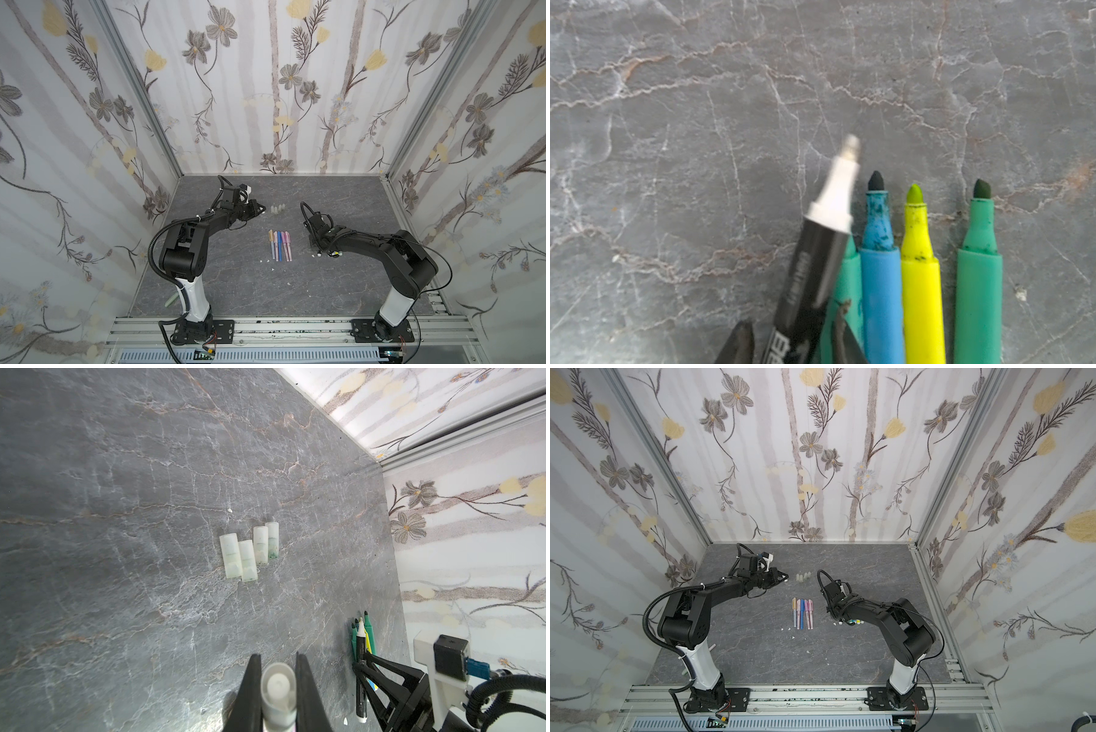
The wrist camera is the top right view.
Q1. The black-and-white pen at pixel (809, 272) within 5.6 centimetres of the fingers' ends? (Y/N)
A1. Y.

